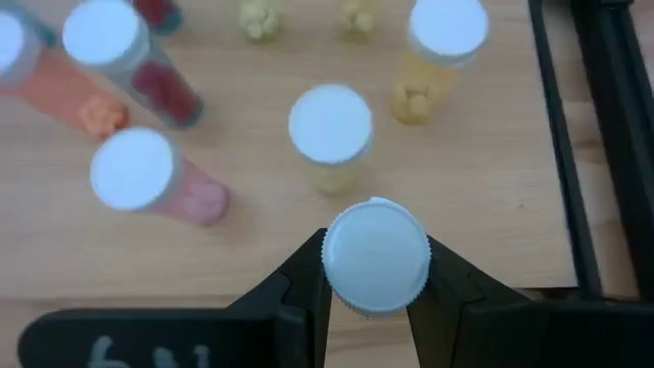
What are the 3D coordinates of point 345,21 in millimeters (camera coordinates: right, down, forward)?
(7, -88, 175)

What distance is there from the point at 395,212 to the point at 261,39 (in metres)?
0.14

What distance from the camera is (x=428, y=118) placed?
16.8 centimetres

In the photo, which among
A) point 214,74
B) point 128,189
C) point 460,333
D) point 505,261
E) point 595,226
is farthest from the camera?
point 595,226

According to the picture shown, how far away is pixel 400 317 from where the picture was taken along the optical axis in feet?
0.64

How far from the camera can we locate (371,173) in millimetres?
166

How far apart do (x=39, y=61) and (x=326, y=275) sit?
0.13 m

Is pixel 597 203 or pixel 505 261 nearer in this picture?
pixel 505 261

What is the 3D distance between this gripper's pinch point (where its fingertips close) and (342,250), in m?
0.03

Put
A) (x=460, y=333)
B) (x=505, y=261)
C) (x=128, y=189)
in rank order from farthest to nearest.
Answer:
(x=505, y=261) → (x=128, y=189) → (x=460, y=333)

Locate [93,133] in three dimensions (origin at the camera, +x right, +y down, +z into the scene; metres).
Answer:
(-0.123, -0.027, 0.169)

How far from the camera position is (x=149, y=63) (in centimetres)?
12.6

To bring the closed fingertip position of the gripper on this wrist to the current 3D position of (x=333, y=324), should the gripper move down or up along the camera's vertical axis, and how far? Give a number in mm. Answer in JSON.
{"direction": "down", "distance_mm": 62}

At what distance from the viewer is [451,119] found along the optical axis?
0.563 ft

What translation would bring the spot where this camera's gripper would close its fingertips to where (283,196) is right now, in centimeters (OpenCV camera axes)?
(-3.5, -1.4, 5.5)

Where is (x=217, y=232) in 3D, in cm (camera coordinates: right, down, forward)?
(-5.6, 2.2, 16.1)

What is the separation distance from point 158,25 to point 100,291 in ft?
0.46

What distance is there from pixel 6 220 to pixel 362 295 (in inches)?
7.40

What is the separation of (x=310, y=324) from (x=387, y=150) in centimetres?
11.2

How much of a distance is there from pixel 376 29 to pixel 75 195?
180 millimetres

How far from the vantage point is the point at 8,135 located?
6.76 inches

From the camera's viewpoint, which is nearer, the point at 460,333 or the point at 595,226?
the point at 460,333

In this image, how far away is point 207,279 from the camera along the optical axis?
15.7 centimetres

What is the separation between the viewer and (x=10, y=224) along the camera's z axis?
0.531ft

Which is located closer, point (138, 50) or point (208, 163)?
point (138, 50)

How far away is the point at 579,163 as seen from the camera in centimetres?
21.1

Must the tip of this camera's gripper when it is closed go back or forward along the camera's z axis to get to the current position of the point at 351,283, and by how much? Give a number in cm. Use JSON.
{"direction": "back", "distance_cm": 2.9}
